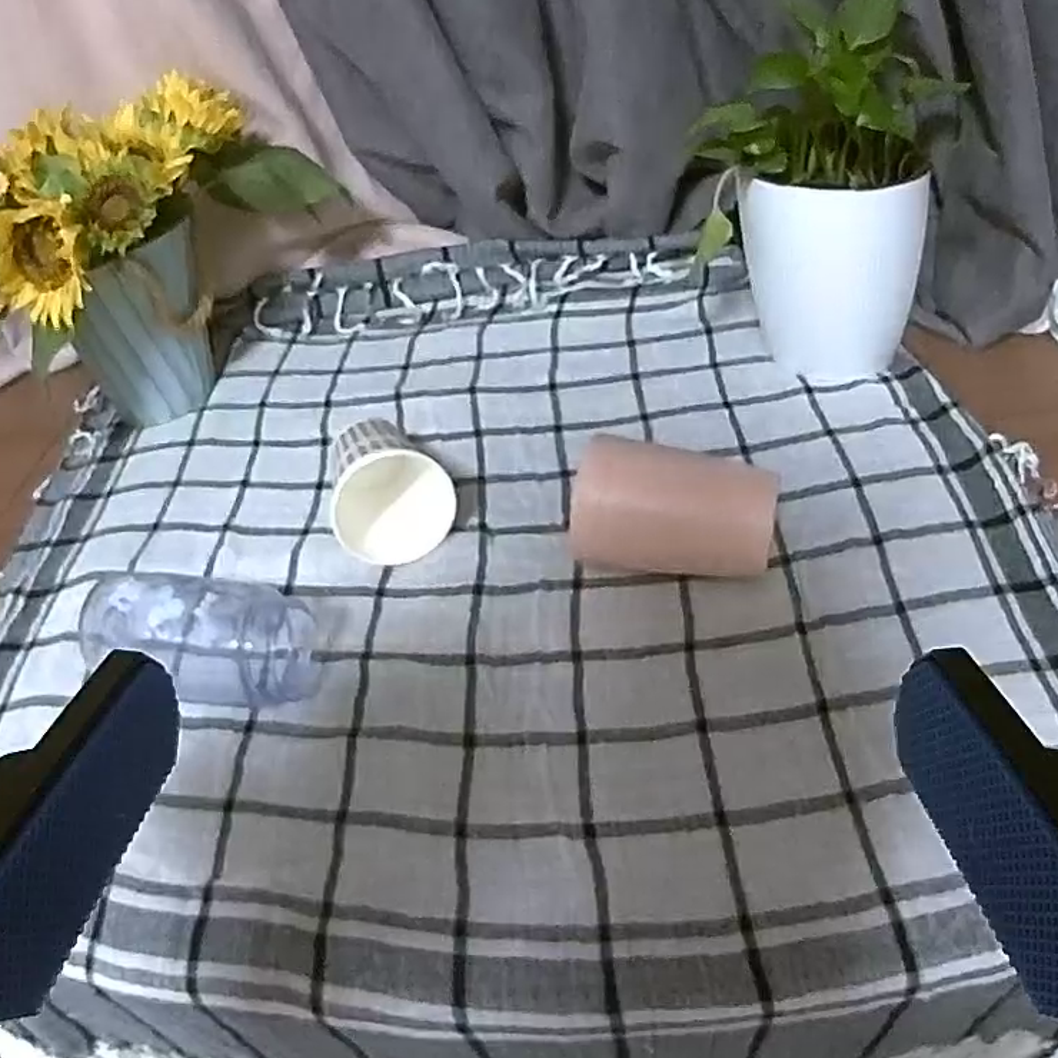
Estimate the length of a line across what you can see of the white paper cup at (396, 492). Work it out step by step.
Real size ≈ 7.3 cm
Edges: (332, 492), (455, 492)
Size in pixels = 455 − 332 = 123 px
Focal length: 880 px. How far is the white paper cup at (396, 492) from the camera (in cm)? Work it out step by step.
Depth = focal length × real size / size in pixels = 880 × 7.3 / 123 = 52.2 cm
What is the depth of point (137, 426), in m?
0.710
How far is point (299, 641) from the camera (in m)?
0.441
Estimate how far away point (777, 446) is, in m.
0.567
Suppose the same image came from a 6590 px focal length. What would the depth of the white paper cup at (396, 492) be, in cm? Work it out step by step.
Depth = focal length × real size / size in pixels = 6590 × 7.3 / 123 = 391.1 cm
